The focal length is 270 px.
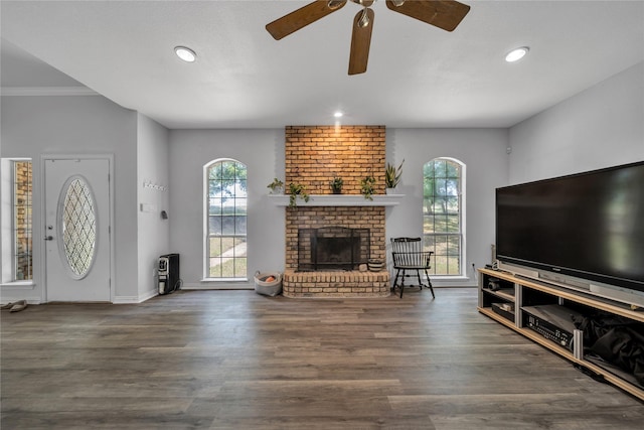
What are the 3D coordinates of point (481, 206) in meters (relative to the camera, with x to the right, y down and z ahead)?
(2.57, -0.13, 4.30)

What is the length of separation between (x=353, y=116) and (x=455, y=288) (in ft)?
10.1

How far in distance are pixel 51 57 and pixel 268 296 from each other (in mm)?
3364

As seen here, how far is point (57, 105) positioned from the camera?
359 centimetres

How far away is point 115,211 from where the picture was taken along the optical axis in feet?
11.8

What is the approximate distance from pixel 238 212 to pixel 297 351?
2.77 meters

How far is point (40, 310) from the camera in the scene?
3299 millimetres

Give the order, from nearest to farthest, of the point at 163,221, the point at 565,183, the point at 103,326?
the point at 565,183 → the point at 103,326 → the point at 163,221

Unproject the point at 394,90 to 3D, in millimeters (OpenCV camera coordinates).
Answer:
(813, -1391, 2980)

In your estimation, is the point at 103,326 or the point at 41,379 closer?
the point at 41,379

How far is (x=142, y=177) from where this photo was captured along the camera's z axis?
3.70m

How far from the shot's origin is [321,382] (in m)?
1.83

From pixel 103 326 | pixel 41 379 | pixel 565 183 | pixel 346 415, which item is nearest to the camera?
pixel 346 415

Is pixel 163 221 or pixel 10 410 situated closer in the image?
pixel 10 410

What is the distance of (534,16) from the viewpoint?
1861 millimetres

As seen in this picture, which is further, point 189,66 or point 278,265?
point 278,265

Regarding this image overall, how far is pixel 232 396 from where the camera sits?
1700 mm

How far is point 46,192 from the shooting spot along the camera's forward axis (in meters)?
3.59

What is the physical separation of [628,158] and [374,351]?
3.04 meters

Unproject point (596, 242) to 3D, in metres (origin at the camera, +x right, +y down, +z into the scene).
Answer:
(2.08, 0.21, 2.03)

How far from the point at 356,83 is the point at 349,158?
4.98 feet

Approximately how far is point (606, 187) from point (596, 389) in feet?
4.55

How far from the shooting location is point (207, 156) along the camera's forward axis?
4344mm
